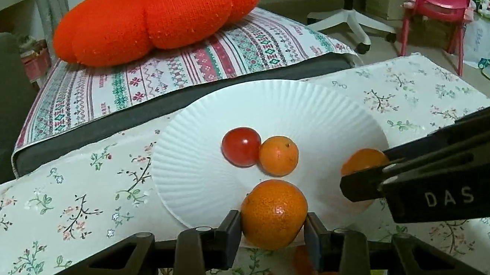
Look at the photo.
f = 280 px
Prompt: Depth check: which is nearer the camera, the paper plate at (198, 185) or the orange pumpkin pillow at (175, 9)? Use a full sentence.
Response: Of the paper plate at (198, 185) and the orange pumpkin pillow at (175, 9), the one in front from the camera's view is the paper plate.

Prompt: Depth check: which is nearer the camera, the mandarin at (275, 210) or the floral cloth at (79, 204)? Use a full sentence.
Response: Of the mandarin at (275, 210) and the floral cloth at (79, 204), the one in front from the camera's view is the mandarin.

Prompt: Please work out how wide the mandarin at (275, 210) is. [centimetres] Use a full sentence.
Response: Edge to edge, the mandarin at (275, 210) spans 3.3 centimetres.

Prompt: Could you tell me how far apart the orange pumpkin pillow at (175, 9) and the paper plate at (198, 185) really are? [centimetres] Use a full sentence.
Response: The distance from the orange pumpkin pillow at (175, 9) to the paper plate at (198, 185) is 22.4 centimetres.

